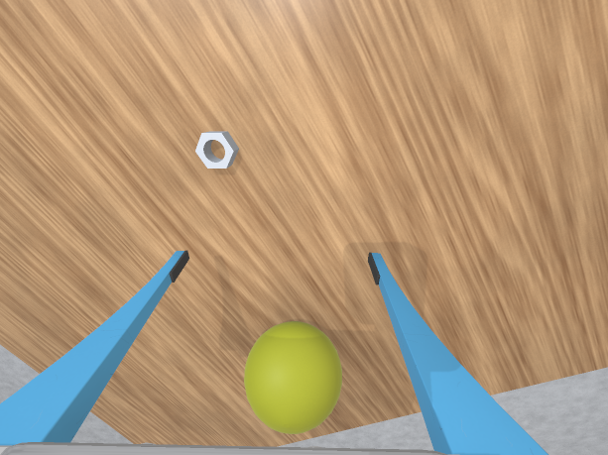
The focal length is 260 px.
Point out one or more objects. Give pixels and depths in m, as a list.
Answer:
- ball (293,378): 0.151 m
- nut (207,151): 0.151 m

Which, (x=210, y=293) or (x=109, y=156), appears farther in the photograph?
(x=210, y=293)

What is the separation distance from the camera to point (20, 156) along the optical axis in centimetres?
16.8

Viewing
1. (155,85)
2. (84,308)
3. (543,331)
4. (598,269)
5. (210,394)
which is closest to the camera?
(155,85)

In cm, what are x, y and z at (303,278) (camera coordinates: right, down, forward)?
(-0.1, 3.6, 18.8)

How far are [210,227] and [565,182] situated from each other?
0.694 ft

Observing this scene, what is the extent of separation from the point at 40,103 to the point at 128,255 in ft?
0.345

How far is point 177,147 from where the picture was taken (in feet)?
0.514

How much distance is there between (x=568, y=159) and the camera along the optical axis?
14.1 cm

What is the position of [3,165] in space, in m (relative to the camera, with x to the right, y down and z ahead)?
(-0.199, -0.041, 0.172)

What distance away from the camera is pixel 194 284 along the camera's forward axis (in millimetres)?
199

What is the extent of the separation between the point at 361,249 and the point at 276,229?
58 mm

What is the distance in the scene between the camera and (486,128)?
0.138 meters

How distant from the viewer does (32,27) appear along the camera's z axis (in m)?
0.137

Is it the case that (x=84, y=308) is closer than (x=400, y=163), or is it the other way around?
(x=400, y=163)

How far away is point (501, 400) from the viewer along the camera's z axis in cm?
152.7

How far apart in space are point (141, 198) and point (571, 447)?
105.48 inches

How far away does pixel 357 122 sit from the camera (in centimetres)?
14.2
